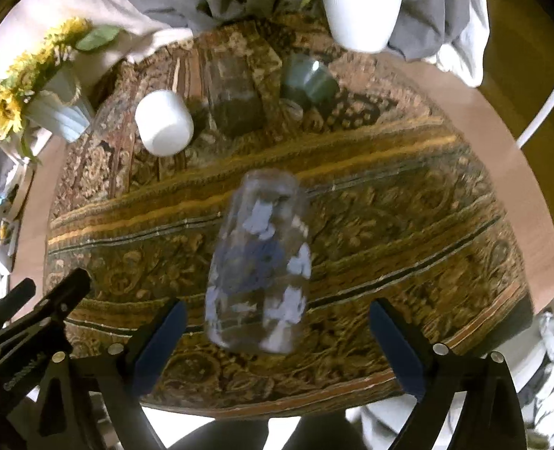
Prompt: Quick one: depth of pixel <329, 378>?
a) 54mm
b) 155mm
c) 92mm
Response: b

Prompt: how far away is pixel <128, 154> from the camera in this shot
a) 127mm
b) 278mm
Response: b

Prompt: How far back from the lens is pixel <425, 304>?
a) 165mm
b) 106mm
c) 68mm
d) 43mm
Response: a

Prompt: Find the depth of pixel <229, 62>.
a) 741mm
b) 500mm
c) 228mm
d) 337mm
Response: c

